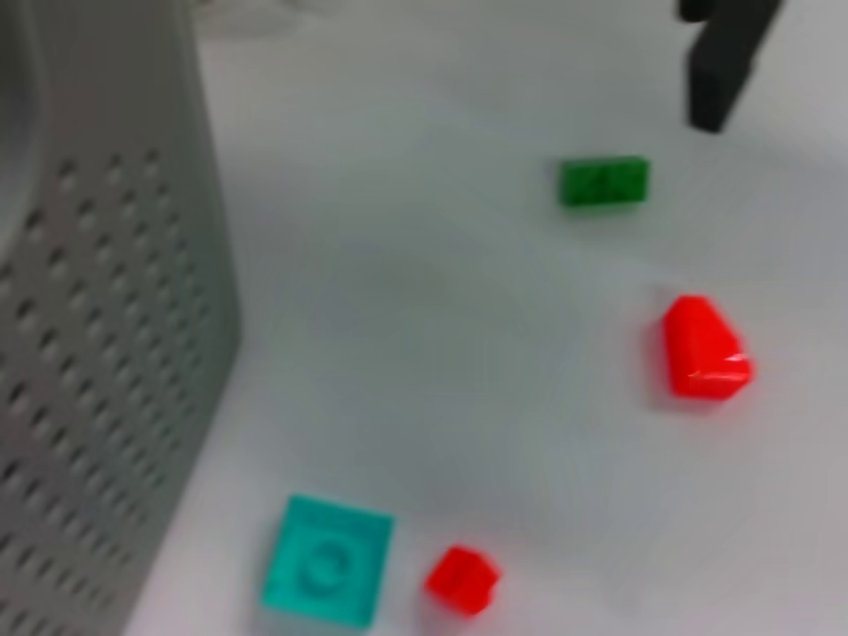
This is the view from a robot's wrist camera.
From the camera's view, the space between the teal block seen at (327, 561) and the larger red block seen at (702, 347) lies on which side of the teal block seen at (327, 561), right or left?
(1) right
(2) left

(1) right

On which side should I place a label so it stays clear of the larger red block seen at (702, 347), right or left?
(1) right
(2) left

(2) left

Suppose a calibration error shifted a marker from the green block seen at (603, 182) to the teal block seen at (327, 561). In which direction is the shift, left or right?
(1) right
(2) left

(2) left

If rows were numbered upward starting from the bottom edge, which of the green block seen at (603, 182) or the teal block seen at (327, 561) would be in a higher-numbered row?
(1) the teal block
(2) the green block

(2) the green block

